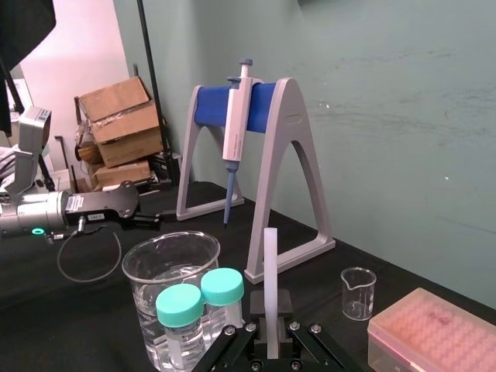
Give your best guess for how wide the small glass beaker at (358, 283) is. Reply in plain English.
The estimated width of the small glass beaker at (358, 283) is 1.4 inches.
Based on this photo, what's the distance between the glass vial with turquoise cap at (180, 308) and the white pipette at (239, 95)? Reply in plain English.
The actual distance between the glass vial with turquoise cap at (180, 308) and the white pipette at (239, 95) is close to 12.1 inches.
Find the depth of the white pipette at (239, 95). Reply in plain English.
The camera is separated from the white pipette at (239, 95) by 16.9 inches.
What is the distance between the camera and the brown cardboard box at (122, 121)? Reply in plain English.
The brown cardboard box at (122, 121) appears at a camera distance of 67.8 inches.
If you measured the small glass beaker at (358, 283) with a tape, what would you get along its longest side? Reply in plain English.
Tip to tip, the small glass beaker at (358, 283) measures about 2.4 inches.
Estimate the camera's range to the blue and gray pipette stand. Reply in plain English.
The depth of the blue and gray pipette stand is 15.2 inches.
